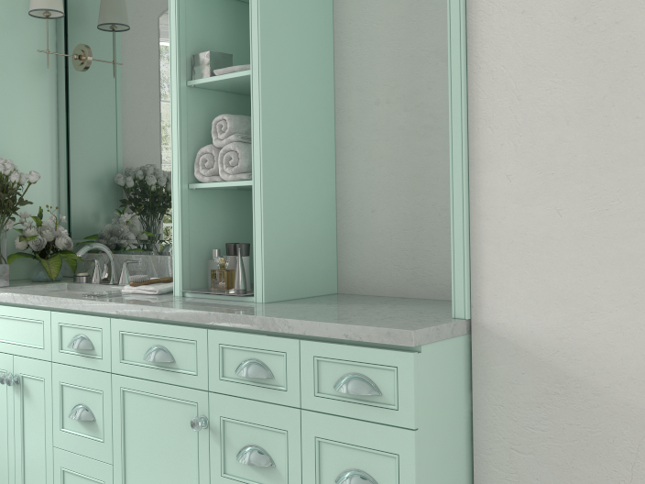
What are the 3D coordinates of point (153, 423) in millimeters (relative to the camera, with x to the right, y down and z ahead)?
(-614, 656, 2936)

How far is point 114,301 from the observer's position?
3096mm

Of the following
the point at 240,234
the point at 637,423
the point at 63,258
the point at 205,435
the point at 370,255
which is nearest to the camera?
the point at 637,423

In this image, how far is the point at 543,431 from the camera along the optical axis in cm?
233

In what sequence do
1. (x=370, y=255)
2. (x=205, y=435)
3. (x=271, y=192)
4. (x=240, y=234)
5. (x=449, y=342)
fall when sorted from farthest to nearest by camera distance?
(x=240, y=234)
(x=370, y=255)
(x=271, y=192)
(x=205, y=435)
(x=449, y=342)

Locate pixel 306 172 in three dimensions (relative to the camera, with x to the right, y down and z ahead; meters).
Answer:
(-0.06, -0.27, 3.13)

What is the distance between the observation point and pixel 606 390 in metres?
2.22

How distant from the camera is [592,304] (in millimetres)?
2235

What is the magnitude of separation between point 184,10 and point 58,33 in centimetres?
153

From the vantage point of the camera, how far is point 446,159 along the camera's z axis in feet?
9.74

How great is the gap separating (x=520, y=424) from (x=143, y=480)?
4.64 feet

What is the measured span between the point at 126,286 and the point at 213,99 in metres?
0.88

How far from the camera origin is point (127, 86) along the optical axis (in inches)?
161

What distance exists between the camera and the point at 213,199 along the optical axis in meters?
3.36

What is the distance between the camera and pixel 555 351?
230 cm

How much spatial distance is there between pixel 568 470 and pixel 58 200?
3.18 meters

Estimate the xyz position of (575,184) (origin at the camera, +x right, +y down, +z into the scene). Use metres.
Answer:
(0.69, -0.16, 2.25)

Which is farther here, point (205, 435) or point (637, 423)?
point (205, 435)

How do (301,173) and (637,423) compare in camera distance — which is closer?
(637,423)

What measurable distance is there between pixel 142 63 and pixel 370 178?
4.96 ft

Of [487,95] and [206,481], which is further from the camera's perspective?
[206,481]

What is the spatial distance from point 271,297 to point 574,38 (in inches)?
54.2

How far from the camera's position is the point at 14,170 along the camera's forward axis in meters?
3.97
